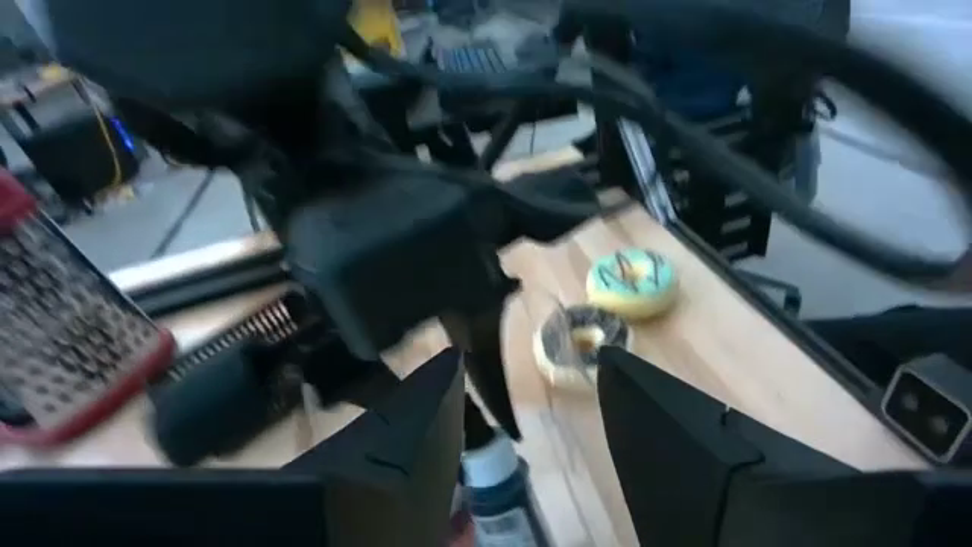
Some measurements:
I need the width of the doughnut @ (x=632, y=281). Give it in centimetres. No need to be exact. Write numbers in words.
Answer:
eight centimetres
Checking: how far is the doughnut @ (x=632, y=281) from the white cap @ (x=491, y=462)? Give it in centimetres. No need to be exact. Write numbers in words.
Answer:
twenty-seven centimetres
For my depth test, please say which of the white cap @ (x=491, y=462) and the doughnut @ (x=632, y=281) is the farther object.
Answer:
the doughnut
